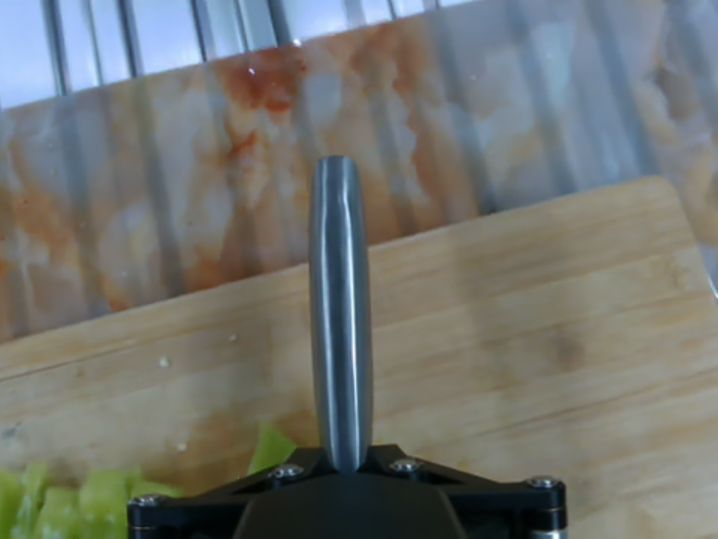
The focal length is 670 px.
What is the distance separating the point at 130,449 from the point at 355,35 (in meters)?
0.24

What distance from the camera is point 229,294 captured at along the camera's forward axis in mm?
320

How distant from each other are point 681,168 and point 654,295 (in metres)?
0.07

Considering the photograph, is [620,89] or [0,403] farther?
[620,89]

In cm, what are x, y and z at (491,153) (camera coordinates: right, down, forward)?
(6.7, -5.9, 34.3)

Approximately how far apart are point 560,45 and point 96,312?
273 mm

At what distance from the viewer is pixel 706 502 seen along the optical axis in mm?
289

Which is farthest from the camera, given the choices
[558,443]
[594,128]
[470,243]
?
[594,128]

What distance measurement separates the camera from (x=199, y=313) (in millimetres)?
319

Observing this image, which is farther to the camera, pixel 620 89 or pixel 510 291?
pixel 620 89

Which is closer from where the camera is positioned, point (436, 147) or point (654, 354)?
point (654, 354)

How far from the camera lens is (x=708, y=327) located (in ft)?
0.99

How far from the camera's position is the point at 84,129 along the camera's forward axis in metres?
0.36

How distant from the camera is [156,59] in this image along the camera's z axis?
14.41 inches

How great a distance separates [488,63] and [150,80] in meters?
0.18

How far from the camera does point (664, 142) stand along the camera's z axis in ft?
1.11

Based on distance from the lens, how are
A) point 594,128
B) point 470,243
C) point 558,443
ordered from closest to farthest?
point 558,443 → point 470,243 → point 594,128

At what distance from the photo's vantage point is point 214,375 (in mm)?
313

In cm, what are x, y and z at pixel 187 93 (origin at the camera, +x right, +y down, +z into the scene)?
(-9.1, -9.3, 36.0)

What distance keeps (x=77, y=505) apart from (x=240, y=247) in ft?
0.45

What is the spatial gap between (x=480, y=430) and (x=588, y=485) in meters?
0.05

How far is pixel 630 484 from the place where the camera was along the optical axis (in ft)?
0.96

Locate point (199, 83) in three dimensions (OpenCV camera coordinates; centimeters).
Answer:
(-8.5, -9.9, 36.1)
